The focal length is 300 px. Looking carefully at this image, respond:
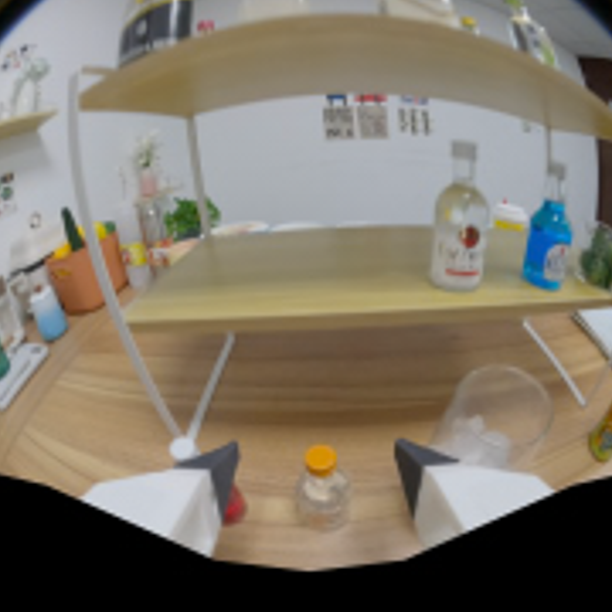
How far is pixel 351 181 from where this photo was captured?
70.79 inches

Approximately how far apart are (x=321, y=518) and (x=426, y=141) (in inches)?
80.95

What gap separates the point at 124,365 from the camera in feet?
1.28

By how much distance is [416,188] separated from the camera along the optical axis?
1.78 meters

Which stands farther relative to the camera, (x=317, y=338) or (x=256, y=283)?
(x=317, y=338)

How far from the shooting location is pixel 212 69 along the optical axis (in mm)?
137

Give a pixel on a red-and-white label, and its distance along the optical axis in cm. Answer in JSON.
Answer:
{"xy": [460, 253], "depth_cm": 16.5}

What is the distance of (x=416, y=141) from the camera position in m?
1.62

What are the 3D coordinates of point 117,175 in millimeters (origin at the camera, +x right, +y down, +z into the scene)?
(-847, -584, 1033)

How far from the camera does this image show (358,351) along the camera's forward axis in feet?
1.27

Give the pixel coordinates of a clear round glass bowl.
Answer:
(498, 416)

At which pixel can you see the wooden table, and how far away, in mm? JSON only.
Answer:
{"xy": [321, 406], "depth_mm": 310}

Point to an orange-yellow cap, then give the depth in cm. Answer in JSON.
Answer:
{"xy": [321, 460], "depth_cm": 15.1}

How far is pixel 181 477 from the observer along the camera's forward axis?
0.274 feet

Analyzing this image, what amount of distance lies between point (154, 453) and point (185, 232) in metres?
1.16

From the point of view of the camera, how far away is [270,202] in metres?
1.89

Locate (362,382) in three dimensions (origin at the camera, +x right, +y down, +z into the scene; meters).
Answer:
(0.066, 0.090, 0.336)

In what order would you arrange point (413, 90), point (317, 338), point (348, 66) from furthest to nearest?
point (317, 338)
point (413, 90)
point (348, 66)

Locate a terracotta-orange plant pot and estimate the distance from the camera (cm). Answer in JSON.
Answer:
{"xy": [79, 277], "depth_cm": 51.2}

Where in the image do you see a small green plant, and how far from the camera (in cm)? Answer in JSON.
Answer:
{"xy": [188, 219], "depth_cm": 125.6}

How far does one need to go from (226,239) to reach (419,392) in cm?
28.7

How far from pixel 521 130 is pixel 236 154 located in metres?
2.11
